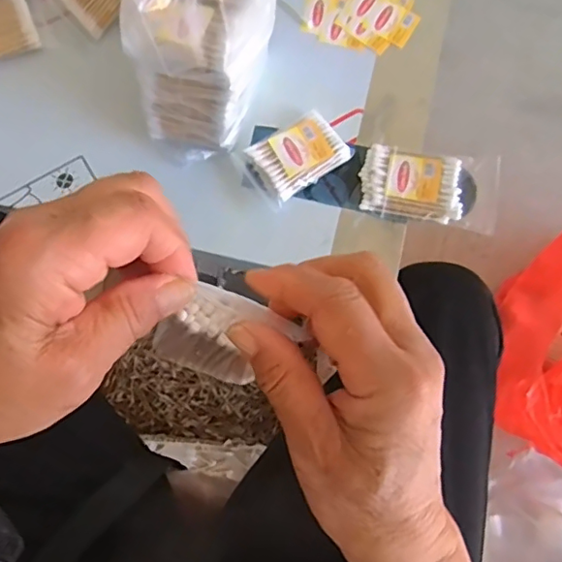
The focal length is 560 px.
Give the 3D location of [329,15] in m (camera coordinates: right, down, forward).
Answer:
(0.045, -0.246, 0.517)

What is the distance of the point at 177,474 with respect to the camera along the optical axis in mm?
446

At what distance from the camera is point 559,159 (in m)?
0.969

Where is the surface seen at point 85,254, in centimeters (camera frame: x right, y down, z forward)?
(-6.5, -0.9, 18.6)

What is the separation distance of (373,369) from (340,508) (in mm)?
56

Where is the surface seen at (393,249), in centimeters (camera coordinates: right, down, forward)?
(9.4, -2.6, 46.4)

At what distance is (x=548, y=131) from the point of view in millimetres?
983

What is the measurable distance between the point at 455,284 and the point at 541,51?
0.753 m

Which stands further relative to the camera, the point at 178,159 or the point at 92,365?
the point at 178,159

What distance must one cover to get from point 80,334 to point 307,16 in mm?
427

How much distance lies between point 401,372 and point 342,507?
0.187 feet

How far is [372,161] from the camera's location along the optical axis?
475mm

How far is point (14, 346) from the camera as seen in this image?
182 millimetres

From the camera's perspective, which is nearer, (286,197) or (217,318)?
(217,318)

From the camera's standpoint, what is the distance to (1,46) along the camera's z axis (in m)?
0.496

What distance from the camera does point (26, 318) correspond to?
181 mm

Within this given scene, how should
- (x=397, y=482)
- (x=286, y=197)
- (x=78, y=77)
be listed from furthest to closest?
(x=78, y=77)
(x=286, y=197)
(x=397, y=482)

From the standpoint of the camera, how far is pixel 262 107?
49.8 centimetres

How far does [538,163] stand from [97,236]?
95.4 cm

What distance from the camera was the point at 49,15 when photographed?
514 millimetres

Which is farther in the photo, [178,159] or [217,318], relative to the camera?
[178,159]

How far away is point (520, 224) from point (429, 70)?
0.533m

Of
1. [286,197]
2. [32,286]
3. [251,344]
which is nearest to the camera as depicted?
[32,286]
